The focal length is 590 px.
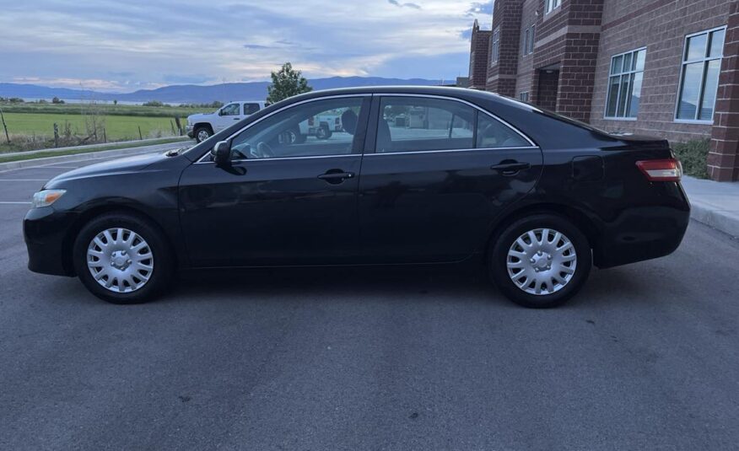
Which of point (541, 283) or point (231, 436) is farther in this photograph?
point (541, 283)

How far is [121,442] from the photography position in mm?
2859

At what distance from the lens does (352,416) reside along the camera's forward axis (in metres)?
3.08

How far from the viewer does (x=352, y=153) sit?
4.61m

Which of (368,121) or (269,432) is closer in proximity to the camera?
(269,432)

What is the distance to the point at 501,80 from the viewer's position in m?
33.3

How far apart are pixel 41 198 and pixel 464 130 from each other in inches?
135

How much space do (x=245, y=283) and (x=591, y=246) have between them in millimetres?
2996

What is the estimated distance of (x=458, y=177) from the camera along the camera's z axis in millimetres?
4520

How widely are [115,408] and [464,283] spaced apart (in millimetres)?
3113

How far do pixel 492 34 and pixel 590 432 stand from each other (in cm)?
3908

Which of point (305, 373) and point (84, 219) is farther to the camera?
point (84, 219)

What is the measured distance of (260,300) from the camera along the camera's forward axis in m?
4.92

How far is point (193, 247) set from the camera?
4.70 meters

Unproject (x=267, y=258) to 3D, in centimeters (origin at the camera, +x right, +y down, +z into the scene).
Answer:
(-81, 26, 471)

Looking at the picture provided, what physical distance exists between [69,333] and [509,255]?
10.8 ft

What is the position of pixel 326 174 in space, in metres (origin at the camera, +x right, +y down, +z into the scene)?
(-0.33, -0.40, 4.55)

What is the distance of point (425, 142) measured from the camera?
464 cm

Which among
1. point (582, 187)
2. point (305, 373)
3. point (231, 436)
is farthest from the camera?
point (582, 187)

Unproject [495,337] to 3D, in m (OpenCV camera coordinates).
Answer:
(0.87, 0.77, 4.08)

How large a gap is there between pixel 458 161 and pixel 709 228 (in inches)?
192

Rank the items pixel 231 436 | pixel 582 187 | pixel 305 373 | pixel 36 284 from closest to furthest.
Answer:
pixel 231 436 < pixel 305 373 < pixel 582 187 < pixel 36 284

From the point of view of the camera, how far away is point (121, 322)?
4.45 meters
